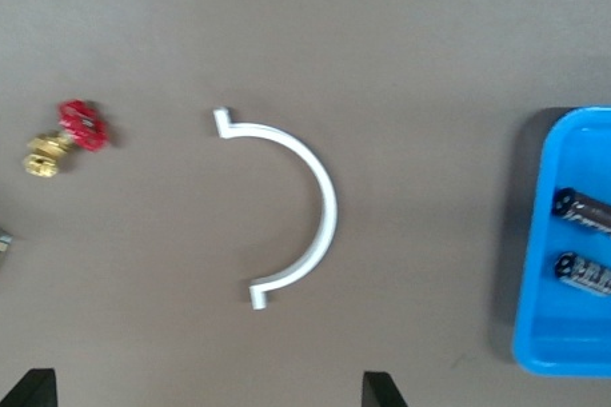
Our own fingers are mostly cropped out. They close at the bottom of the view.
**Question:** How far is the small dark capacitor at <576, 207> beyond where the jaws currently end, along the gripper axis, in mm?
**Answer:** 304 millimetres in the pointing direction.

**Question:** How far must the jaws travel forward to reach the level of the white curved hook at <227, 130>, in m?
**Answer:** Around 0.310 metres forward.

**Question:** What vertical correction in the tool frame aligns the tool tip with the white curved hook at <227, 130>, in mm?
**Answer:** Move the gripper 101 millimetres up.

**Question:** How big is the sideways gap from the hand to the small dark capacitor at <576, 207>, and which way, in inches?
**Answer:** 12.3 inches to the right, more or less.

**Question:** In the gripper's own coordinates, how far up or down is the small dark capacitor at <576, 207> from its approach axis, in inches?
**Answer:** Move 1.3 inches up.

